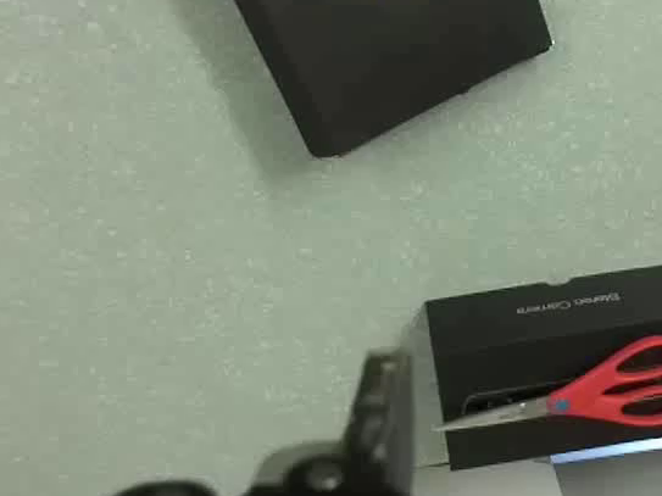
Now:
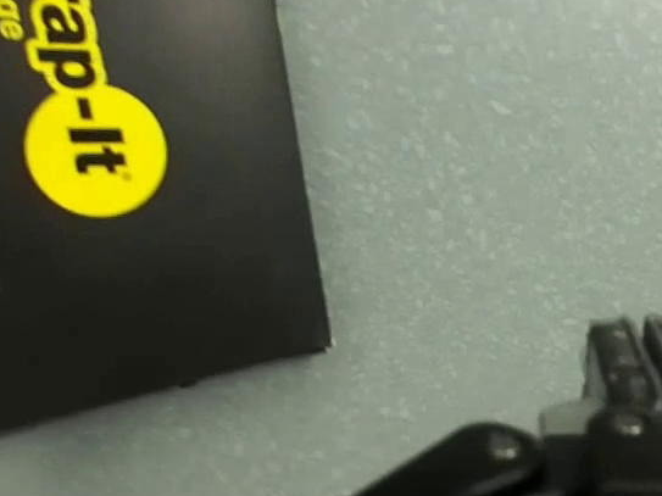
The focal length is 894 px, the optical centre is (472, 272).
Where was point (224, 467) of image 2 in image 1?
[491, 145]
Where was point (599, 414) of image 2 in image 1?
on the gripper
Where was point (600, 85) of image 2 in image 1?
out of view
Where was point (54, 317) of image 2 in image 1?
[383, 61]
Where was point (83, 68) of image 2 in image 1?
out of view
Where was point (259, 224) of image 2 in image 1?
out of view
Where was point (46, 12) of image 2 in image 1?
out of view
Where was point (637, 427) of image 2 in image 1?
on the gripper
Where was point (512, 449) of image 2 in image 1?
on the gripper
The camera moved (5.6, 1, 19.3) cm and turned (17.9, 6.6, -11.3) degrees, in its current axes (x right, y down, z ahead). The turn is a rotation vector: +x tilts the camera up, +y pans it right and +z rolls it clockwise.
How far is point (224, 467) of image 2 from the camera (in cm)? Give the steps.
Same point in image 1: (491, 145)
Lens distortion: small
Corrected for the turn = (491, 145) rotated by (-17.9, -6.6, 11.3) degrees = (384, 421)
Shift in x = 384 - 224 = 160 px
Pixels from centre = 384 - 472 = -88 px
Depth = (focal length * move right - pixels from centre * move ahead) / shift = (894 * 5.6 - (-88) * 19.3) / 160 = (5006.4 - (-1698.4)) / 160 = 6704.8 / 160 = 41.9 cm
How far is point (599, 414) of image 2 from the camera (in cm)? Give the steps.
Same point in image 1: it moves with the camera, so can't triangulate
Depth ≈ 13.0 cm
